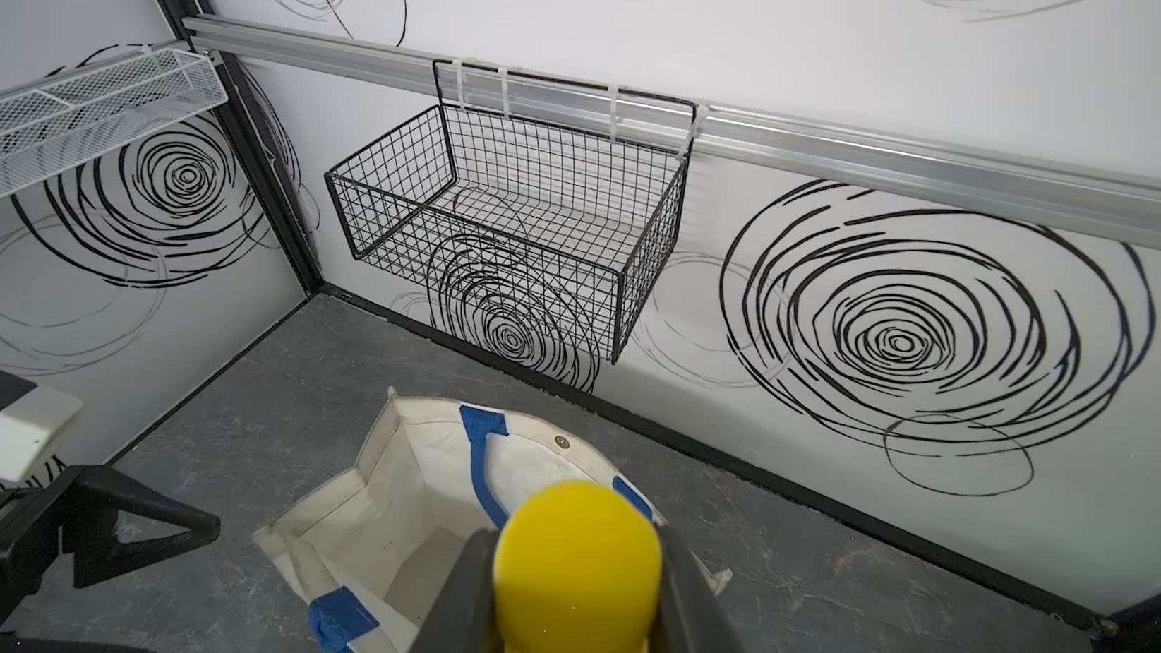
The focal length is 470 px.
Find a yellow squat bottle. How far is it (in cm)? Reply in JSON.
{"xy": [579, 548], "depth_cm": 7.8}
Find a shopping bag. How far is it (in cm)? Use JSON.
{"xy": [362, 545], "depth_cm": 41.4}
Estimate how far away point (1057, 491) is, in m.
0.454
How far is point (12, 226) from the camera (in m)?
0.541
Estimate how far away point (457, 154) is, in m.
0.517
